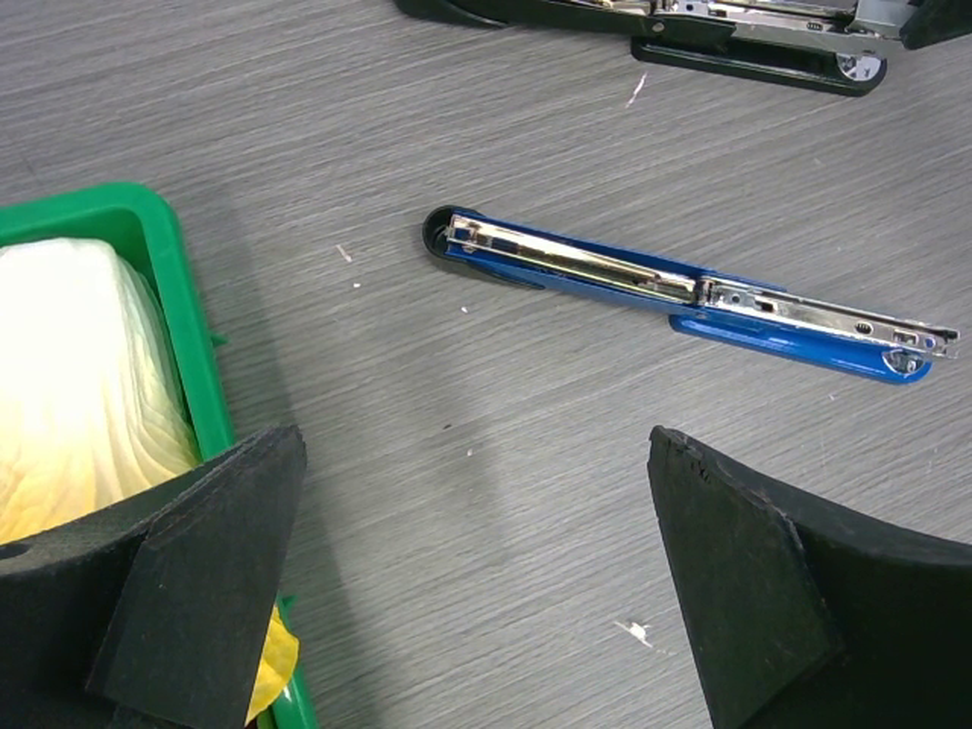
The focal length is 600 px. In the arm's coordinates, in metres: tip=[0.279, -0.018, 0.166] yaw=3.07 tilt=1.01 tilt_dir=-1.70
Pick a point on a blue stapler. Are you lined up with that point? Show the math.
Blue stapler: pixel (731, 310)
Where the gripper would land if it went straight down: (445, 444)
Gap right in the image ~ 0.142 m
Gap up in the image ~ 0.067 m
Image right, in the arm's axes = (cos(yaw), sin(yaw)) = (cos(3.07), sin(3.07)) = (-0.997, 0.072)
Image up, in the arm's axes = (-sin(yaw), cos(yaw)) = (-0.072, -0.997)
Move = gap right * image right + gap up * image up = 0.142 * (-0.997, 0.072) + 0.067 * (-0.072, -0.997) = (-0.146, -0.057) m
Goal = tip + move = (0.279, -0.018) + (-0.146, -0.057) = (0.133, -0.075) m
Distance to move = sqrt((-0.146)**2 + (-0.057)**2) = 0.157 m
Lined up (within 0.02 m)? 0.157 >= 0.02, so no
